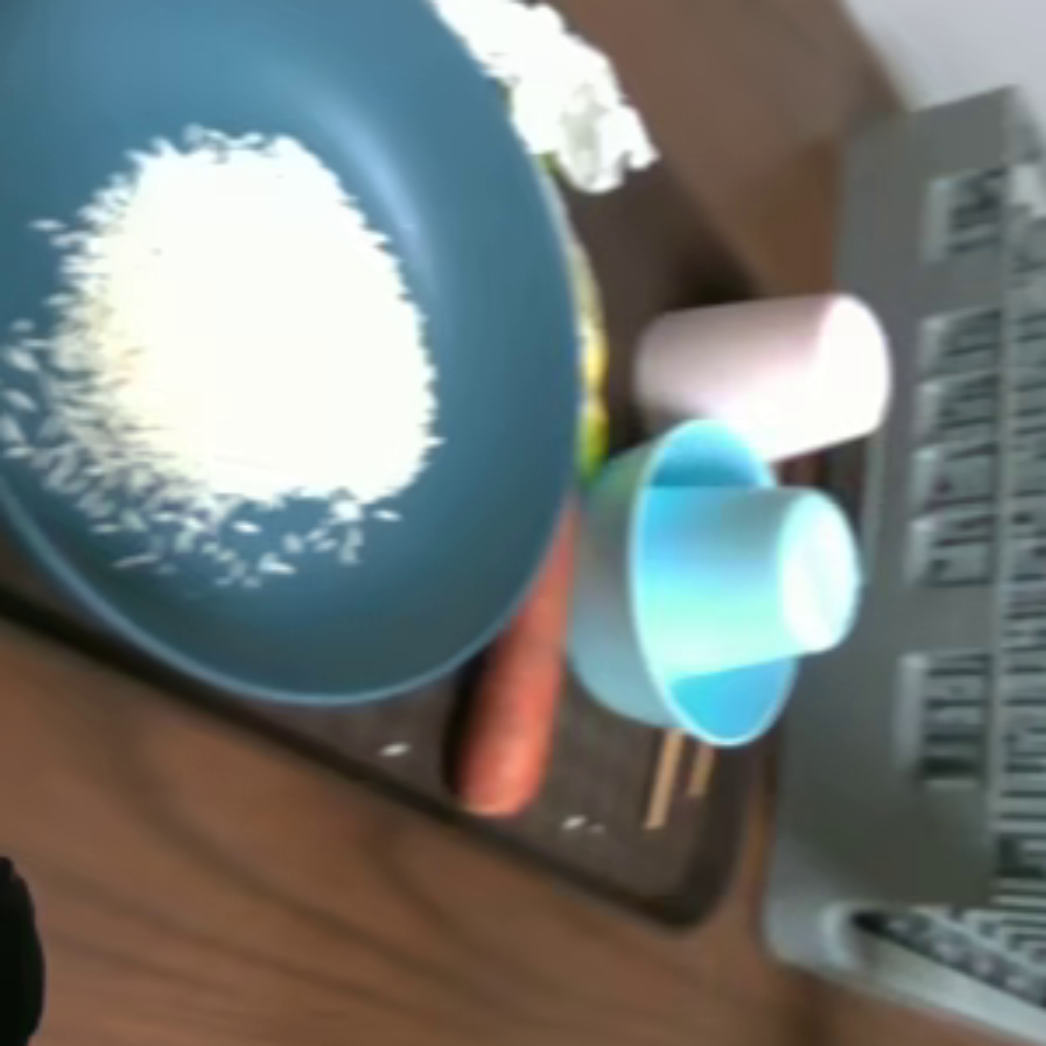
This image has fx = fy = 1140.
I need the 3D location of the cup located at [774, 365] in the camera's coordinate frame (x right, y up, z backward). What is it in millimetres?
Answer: (83, 60, -441)
